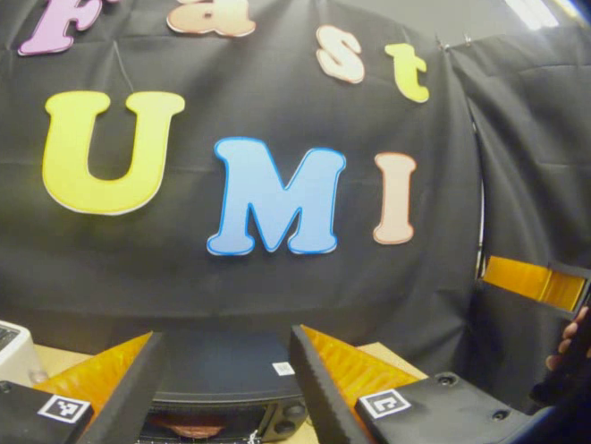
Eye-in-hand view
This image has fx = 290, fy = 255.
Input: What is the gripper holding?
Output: Nothing
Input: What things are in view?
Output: Colourful cut-out letters, a black cloth backdrop, two gripper fingers with square markers, a dark box with knobs, and part of a hand.
Input: Please determine how far apart the surface at 165,271 and the black electric oven near 224,379 are.
Output: about 349 mm
Input: Could you check if the surface at 48,218 is closer to the camera than 200 mm? Answer yes or no.
Output: no
Input: Between the surface at 208,294 and the black electric oven near 224,379, which is at greater depth?
Output: the surface at 208,294
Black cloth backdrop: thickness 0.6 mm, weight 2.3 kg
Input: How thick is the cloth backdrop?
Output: 0.6 mm
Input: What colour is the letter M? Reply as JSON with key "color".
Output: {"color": "blue"}
